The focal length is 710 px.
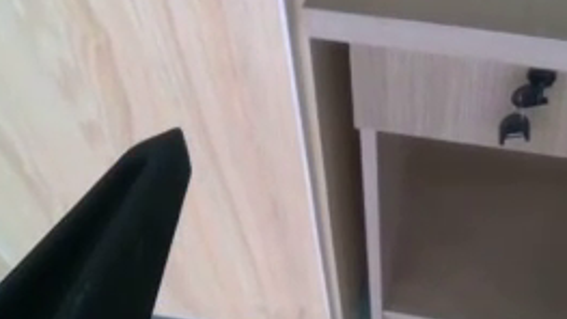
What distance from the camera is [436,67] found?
51.1cm

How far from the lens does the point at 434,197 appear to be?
102.0 centimetres

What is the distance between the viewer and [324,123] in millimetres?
615

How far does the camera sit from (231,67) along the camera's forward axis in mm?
555

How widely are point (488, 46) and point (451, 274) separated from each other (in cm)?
54.4

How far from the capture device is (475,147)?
1.05 m

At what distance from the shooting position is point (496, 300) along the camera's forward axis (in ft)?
3.00

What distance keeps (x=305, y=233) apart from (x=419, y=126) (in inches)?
8.20

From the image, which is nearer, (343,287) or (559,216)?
(343,287)

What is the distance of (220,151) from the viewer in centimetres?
64.5

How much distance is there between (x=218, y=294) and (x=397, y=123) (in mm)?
411

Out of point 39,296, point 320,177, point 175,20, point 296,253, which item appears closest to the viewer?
point 39,296

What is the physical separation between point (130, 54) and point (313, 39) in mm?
145

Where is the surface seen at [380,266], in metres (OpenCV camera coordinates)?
(0.113, 0.125, 0.815)

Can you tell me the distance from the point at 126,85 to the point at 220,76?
0.09 metres

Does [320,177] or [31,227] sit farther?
[31,227]

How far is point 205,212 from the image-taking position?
73.6 centimetres

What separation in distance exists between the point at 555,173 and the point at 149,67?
0.68 meters

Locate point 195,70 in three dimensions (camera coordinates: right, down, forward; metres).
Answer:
(-0.066, -0.068, 0.568)

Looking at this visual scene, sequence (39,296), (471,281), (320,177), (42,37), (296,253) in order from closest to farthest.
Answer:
(39,296)
(42,37)
(320,177)
(296,253)
(471,281)

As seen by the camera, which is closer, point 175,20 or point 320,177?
point 175,20

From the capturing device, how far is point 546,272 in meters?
0.93

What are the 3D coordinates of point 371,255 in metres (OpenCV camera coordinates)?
(0.101, 0.110, 0.796)
